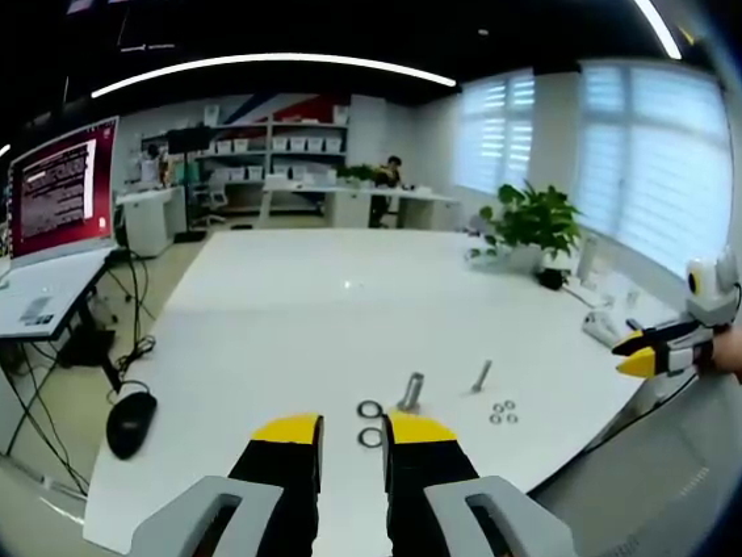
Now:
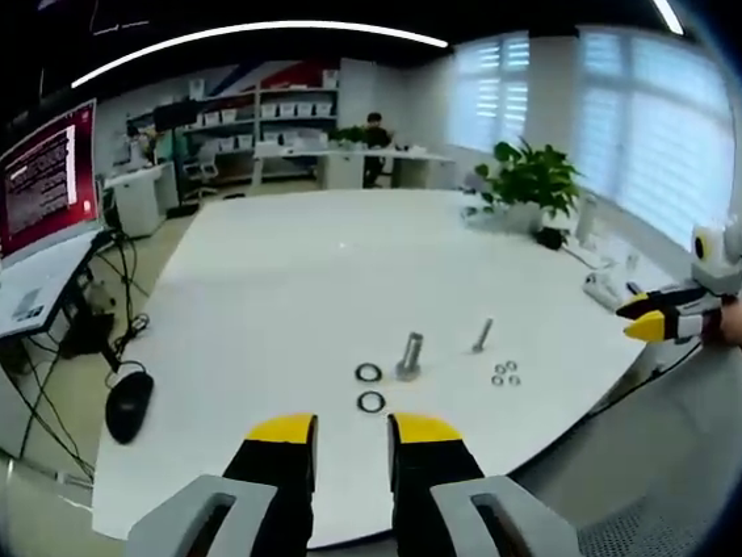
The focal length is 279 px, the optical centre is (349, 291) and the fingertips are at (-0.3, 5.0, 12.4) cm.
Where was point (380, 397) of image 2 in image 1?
[380, 433]
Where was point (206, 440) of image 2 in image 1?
[207, 463]
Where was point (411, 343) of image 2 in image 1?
[412, 382]
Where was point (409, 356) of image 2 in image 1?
[409, 395]
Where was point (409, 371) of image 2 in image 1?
[409, 409]
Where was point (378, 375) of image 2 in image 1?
[379, 412]
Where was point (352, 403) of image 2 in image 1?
[353, 438]
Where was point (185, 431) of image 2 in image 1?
[186, 452]
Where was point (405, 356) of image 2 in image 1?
[405, 395]
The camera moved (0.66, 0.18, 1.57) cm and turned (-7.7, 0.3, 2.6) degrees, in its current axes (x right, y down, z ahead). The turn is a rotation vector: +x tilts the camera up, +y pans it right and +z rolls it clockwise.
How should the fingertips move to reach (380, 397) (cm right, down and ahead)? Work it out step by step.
In image 1: (380, 433)
Lens distortion: too large to triangulate
Depth by eye ≈ 33.1 cm
Right of the camera ≈ 3.8 cm
Down from the camera ≈ 13.2 cm
From the fingertips = (right, down, depth) - fingertips = (3.8, 13.2, 33.1) - (-0.3, 5.0, 12.4) = (4.1, 8.2, 20.7) cm
If I closed now, would that point be between the fingertips? no
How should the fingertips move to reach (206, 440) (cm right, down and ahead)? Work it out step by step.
In image 1: (207, 463)
Lens distortion: too large to triangulate
Depth by eye ≈ 25.9 cm
Right of the camera ≈ -16.6 cm
Down from the camera ≈ 17.3 cm
From the fingertips = (right, down, depth) - fingertips = (-16.6, 17.3, 25.9) - (-0.3, 5.0, 12.4) = (-16.3, 12.3, 13.5) cm
If I closed now, would that point be between the fingertips? no
